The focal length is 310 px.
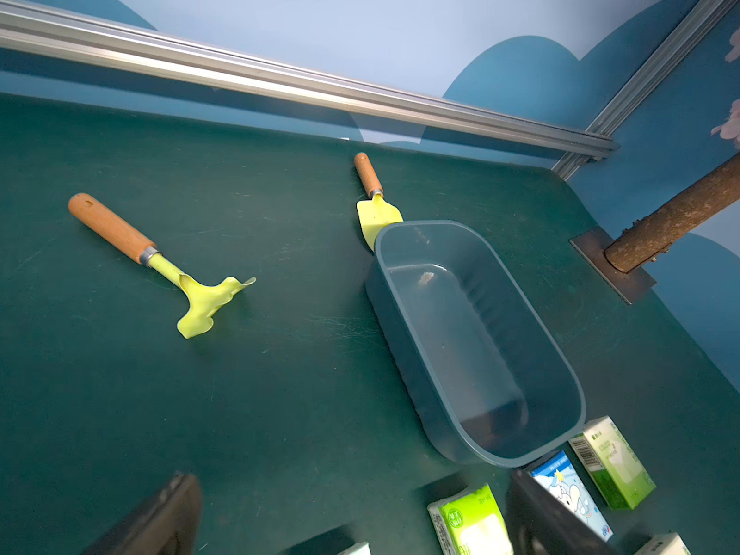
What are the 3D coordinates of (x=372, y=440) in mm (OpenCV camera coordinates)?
(1, 133, 263)

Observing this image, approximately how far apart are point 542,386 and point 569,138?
0.516m

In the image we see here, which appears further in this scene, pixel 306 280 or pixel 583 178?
pixel 583 178

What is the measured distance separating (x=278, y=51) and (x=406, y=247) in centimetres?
29.3

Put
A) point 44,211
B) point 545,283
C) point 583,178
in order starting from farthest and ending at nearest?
point 583,178 > point 545,283 > point 44,211

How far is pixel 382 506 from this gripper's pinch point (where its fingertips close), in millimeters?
187

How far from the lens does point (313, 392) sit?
26.7 centimetres

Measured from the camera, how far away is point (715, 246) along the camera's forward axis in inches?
21.93

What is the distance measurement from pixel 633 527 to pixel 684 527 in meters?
0.076

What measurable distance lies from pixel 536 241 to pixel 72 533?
62.2 centimetres

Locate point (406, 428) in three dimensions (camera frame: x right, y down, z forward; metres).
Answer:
(0.033, 0.130, 0.280)

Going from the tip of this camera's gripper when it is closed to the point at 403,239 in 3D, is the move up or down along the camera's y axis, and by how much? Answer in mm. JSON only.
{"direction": "up", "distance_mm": 94}

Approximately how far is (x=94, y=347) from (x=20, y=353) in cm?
4.3

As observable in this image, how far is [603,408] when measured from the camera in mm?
383

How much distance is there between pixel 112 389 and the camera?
8.50 inches

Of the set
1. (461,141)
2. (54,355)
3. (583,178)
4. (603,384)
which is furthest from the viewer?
(583,178)

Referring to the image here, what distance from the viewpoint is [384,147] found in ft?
1.744

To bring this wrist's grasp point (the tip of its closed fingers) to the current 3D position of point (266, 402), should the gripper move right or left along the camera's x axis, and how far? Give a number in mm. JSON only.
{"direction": "left", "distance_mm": 81}

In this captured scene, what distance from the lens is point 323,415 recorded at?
26.0cm

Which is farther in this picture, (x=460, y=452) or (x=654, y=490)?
(x=654, y=490)

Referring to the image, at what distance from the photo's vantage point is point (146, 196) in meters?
0.317

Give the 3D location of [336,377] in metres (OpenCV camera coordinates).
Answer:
(-0.031, 0.088, 0.283)

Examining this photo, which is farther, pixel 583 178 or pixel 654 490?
pixel 583 178

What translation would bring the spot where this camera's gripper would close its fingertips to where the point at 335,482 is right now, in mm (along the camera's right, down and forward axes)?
(-23, 96, 144)

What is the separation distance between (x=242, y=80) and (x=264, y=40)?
6.0cm

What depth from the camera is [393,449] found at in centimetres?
26.5

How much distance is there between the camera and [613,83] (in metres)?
0.639
